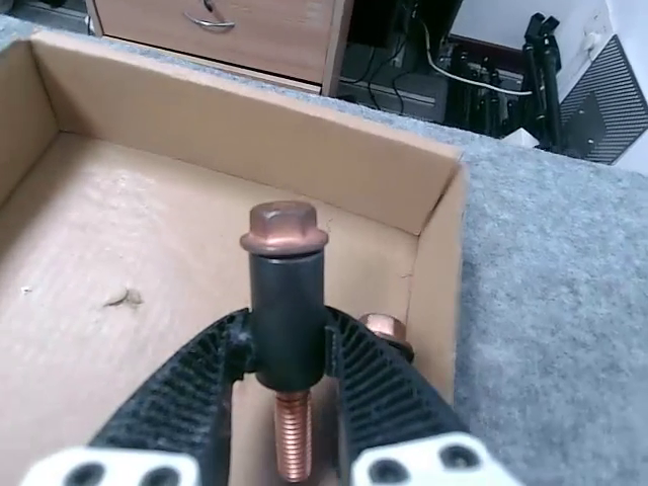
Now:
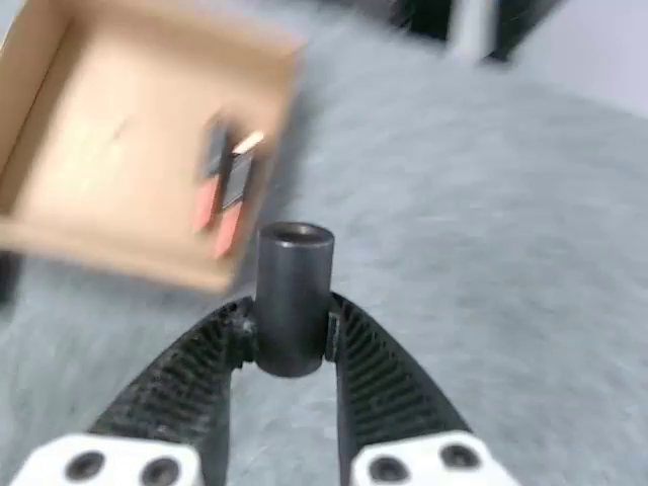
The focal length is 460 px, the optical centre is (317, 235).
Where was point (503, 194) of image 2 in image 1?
out of view
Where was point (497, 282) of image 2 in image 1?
out of view
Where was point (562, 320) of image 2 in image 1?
out of view
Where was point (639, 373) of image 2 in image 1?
out of view
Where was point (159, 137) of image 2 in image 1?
hidden
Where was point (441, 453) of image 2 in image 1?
on the gripper
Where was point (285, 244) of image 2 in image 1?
moved
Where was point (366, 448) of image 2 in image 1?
on the gripper
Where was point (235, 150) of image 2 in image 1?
hidden
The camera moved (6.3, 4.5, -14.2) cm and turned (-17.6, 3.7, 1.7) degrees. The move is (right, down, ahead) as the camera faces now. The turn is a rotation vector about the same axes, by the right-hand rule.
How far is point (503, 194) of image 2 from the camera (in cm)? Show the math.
In image 1: out of view, so can't triangulate
Depth ≈ 31.5 cm
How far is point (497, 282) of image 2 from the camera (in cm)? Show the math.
In image 1: out of view, so can't triangulate
Depth ≈ 30.4 cm
